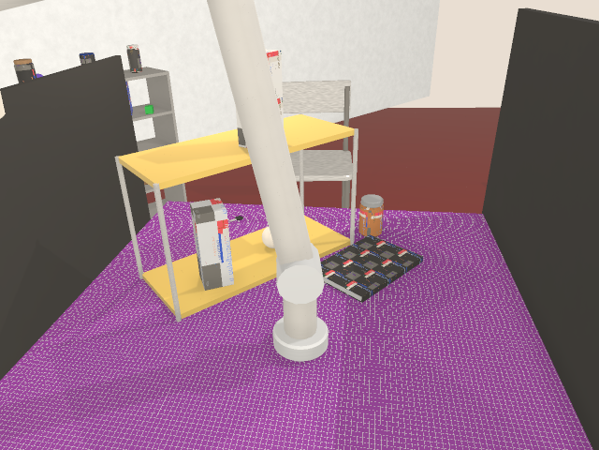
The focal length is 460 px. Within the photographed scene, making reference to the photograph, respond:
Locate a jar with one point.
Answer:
[371,216]

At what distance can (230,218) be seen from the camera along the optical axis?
1343mm

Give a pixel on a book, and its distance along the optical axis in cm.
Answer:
(368, 267), 107.4 cm

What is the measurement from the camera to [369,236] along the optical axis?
120.4cm

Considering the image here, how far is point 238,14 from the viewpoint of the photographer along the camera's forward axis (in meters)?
0.58

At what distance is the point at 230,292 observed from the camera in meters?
1.00

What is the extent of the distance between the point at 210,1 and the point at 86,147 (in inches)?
27.72

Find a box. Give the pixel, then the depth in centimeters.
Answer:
[212,243], 96.0 centimeters

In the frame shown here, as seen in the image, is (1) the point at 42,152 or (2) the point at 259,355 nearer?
(2) the point at 259,355

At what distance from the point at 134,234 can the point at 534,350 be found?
825 millimetres

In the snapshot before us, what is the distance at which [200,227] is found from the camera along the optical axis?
3.067 ft

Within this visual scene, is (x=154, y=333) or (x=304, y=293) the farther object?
(x=154, y=333)

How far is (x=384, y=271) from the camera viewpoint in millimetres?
1059

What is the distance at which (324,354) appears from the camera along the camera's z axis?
845 millimetres

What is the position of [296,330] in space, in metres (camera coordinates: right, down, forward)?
(-0.006, 0.186, 0.821)

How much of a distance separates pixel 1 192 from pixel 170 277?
0.37 m

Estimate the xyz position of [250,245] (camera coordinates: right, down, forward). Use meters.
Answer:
(-0.125, 0.052, 1.179)

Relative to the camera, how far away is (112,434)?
2.267ft

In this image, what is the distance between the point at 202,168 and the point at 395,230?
60.6 centimetres
